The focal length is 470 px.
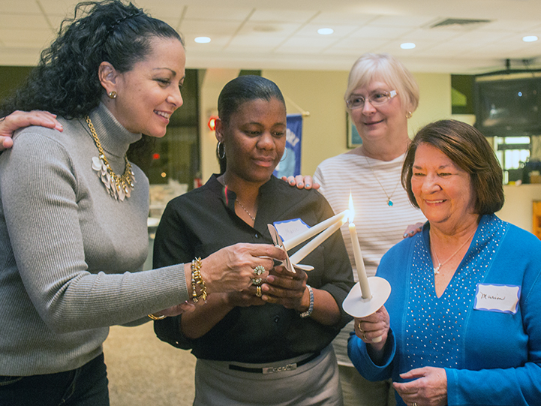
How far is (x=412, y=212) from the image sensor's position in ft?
6.29

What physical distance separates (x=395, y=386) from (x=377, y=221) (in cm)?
71

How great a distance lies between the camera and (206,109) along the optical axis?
27.9 feet

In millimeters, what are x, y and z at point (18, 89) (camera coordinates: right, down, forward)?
(-760, -341, 1404)

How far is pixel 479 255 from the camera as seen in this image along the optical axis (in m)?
1.41

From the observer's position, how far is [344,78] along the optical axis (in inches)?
359

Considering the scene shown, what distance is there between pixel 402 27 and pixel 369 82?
201 inches

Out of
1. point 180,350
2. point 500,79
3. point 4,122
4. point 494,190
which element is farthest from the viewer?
point 500,79

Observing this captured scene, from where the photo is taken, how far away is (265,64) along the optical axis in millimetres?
8171

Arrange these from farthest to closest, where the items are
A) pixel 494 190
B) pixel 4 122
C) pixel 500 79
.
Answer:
1. pixel 500 79
2. pixel 494 190
3. pixel 4 122

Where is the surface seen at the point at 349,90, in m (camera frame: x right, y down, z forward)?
(0.34, -0.49, 2.06)

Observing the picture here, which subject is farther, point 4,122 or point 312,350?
point 312,350

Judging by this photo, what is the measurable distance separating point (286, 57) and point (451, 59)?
10.2 ft

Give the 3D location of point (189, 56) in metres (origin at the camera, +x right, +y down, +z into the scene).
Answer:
(-1.32, -2.39, 7.63)

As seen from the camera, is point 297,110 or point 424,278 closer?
point 424,278

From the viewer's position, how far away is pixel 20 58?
7.13m

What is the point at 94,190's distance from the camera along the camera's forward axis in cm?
130

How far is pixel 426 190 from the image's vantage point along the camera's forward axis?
1.40 metres

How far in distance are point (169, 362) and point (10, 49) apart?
17.9 feet

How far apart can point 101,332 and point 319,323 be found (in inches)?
26.3

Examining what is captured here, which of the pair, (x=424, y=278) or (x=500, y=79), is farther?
(x=500, y=79)

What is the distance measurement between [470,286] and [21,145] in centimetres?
127

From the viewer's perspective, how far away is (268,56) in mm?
8016
